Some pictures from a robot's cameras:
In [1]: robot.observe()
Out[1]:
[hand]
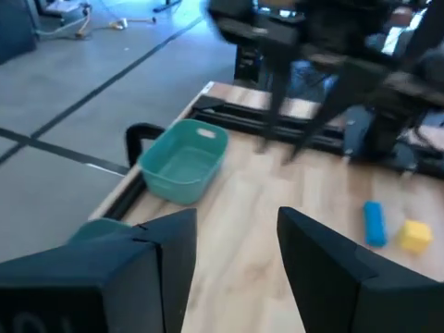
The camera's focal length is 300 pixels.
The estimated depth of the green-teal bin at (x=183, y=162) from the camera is 0.5 m.
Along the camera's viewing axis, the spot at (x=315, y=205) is 0.5 m out.
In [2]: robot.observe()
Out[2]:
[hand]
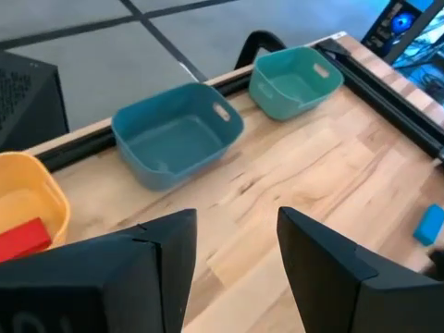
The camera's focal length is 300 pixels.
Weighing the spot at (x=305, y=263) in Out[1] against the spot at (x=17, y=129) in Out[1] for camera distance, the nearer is the spot at (x=305, y=263) in Out[1].
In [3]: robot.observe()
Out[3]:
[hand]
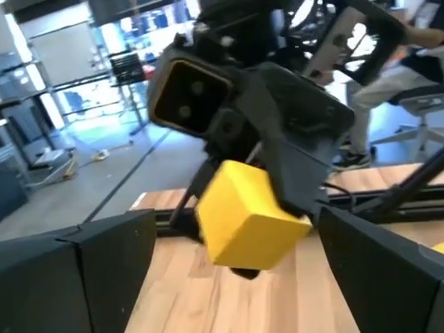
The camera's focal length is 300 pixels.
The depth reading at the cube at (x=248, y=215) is 0.1 m.
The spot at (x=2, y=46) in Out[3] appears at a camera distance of 3.9 m.
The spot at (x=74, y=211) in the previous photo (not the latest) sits 0.3 m from the camera.
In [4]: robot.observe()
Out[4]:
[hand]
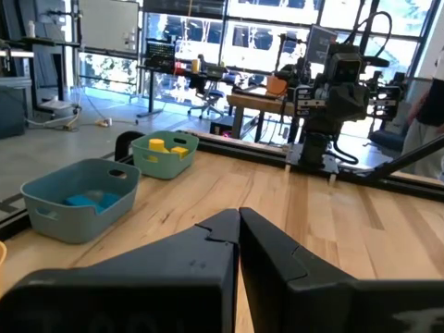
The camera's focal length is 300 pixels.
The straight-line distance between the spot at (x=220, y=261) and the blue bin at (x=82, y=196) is 0.4 m.
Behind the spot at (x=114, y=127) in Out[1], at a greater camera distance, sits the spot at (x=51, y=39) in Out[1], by 1.2 m.
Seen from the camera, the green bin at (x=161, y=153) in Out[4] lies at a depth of 0.6 m.
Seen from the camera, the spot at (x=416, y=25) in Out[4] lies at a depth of 3.9 m.
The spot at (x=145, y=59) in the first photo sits 2.9 m from the camera.
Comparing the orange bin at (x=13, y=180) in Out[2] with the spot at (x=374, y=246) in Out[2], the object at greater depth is the spot at (x=374, y=246) in Out[2].
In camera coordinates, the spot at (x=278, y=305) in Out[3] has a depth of 0.4 m.
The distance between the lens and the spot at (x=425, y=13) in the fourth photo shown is 3.8 m.
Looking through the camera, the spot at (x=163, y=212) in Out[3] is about 0.7 m away.
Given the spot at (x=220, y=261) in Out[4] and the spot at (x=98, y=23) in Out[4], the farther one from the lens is the spot at (x=98, y=23) in Out[4].
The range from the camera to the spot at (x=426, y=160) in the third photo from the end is 0.6 m.
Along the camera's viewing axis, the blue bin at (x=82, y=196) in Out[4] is 0.5 m out.
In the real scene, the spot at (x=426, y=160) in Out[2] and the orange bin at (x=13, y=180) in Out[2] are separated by 0.6 m, point to point.
